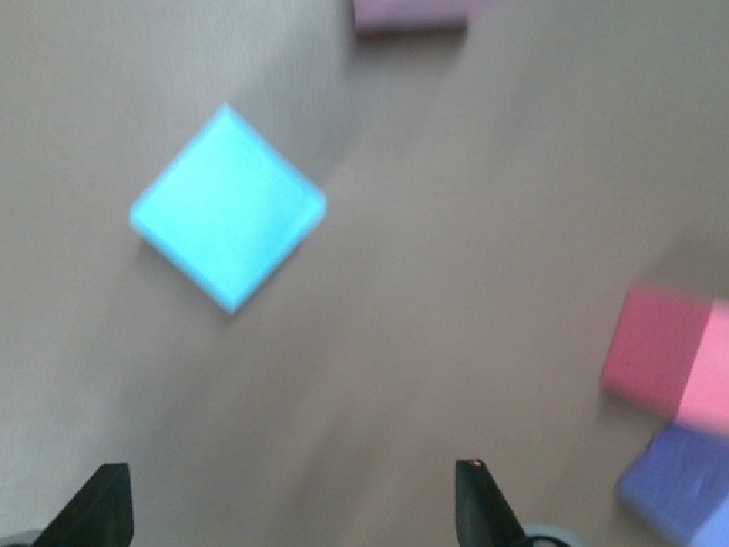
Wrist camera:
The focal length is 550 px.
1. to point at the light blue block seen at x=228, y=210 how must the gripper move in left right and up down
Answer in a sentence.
Getting the TCP in line with the light blue block seen at x=228, y=210 takes 3.1 cm to the left and 7.5 cm up.
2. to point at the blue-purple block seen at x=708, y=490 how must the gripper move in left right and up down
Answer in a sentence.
Getting the TCP in line with the blue-purple block seen at x=708, y=490 takes 22.4 cm to the right and 8.2 cm down.
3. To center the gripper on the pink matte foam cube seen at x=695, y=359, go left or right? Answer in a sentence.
Relative to my fingers, the pink matte foam cube seen at x=695, y=359 is on my right.
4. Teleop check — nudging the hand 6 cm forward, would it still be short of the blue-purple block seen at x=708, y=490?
Yep
